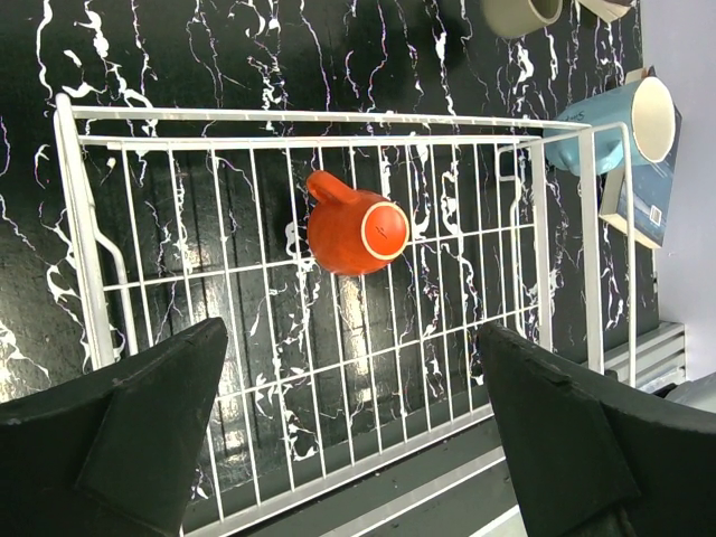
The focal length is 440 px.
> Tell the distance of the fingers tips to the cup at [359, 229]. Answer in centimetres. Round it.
14
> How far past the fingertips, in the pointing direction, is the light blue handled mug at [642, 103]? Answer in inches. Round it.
13
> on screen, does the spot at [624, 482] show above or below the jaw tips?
below
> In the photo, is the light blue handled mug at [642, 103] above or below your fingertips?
above
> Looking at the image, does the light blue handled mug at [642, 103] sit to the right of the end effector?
yep
